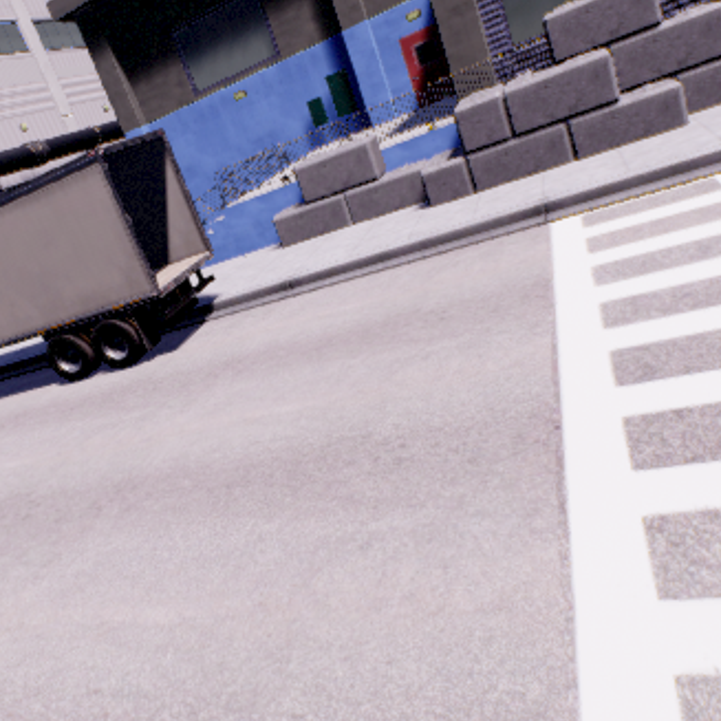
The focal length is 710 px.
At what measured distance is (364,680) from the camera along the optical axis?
4.51 meters

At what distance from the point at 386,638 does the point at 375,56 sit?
81.7ft

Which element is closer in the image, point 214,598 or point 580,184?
point 214,598

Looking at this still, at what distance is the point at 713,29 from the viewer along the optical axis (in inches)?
599

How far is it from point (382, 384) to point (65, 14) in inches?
1024

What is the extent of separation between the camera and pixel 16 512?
8712 millimetres

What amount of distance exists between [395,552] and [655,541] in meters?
1.77

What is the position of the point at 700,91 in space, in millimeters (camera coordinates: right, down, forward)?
(6447, -5285, 15658)

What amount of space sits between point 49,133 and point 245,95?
43.8ft

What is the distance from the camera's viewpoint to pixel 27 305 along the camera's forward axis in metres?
13.5

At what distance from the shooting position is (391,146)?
18.1 metres

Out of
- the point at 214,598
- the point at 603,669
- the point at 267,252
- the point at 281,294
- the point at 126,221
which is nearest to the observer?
the point at 603,669

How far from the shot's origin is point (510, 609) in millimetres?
4766

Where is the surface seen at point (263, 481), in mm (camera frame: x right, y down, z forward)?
(-1070, 1291, 7402)

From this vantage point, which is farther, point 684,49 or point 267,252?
point 267,252

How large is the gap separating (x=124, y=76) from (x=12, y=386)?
57.9 ft

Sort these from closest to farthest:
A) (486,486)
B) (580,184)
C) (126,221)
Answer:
(486,486) → (126,221) → (580,184)

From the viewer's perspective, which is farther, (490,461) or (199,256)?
(199,256)

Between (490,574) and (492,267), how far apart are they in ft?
23.9

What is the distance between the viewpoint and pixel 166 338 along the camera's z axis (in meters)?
15.0

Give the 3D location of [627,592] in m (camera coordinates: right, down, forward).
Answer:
(1.56, 1.42, 4.66)

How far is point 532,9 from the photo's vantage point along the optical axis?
1804 centimetres

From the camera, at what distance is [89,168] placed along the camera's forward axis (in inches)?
474
